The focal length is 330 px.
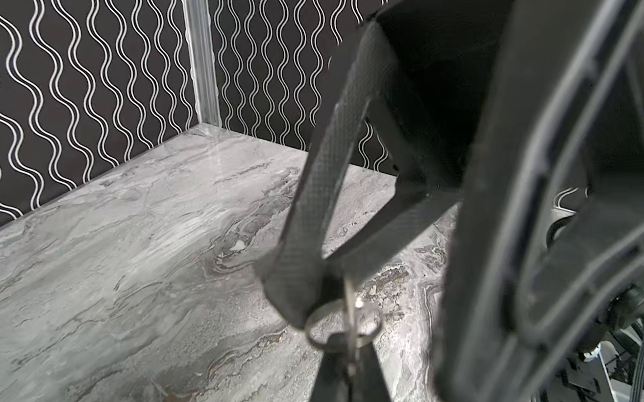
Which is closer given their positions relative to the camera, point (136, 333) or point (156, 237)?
point (136, 333)

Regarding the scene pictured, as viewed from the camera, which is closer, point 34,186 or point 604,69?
point 604,69

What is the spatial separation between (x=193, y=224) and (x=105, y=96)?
0.993ft

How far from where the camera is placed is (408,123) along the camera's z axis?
0.339 ft

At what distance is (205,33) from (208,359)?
646mm

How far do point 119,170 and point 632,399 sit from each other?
2.563 feet

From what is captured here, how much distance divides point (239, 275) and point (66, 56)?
1.450 ft

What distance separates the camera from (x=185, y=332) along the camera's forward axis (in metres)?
0.402

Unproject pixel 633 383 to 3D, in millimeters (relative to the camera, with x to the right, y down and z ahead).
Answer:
(316, 171, 323)

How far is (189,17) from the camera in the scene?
723mm

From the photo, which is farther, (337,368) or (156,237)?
(156,237)

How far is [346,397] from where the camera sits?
0.238ft

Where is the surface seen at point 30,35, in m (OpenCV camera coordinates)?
(-0.424, -0.230, 0.505)

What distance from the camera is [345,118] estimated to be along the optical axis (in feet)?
0.285

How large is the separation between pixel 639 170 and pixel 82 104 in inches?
28.75

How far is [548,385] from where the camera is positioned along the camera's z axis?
346mm

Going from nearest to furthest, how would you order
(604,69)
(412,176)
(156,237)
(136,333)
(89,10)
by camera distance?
(604,69), (412,176), (136,333), (156,237), (89,10)

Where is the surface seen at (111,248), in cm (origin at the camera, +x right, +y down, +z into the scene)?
(-28.7, 5.7, 49.5)

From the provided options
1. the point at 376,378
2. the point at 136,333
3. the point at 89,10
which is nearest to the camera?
the point at 376,378

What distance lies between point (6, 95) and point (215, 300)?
16.36 inches

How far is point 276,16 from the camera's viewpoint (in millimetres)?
656

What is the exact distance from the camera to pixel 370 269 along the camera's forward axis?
0.096 meters

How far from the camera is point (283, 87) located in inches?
29.05
